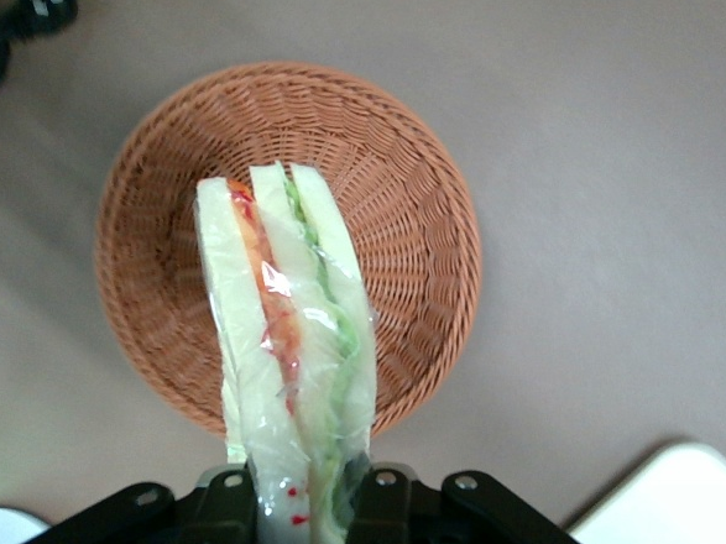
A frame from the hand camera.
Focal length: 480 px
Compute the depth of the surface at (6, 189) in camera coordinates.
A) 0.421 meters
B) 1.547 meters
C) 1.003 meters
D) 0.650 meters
A
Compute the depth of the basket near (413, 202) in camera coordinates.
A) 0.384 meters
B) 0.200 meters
A
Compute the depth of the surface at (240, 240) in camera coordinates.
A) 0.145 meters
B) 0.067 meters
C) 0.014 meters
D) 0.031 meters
A
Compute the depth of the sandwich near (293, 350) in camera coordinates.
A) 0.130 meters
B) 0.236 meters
A
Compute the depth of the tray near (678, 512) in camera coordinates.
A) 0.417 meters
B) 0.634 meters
A
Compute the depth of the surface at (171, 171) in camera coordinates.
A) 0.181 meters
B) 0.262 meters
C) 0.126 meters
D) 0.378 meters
D
